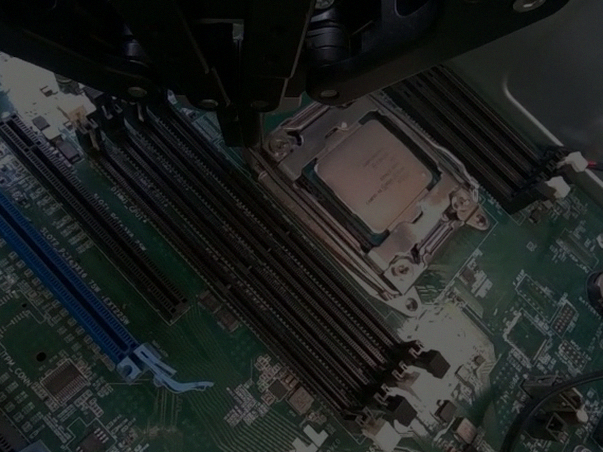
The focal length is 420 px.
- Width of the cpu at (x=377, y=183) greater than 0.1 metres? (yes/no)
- no
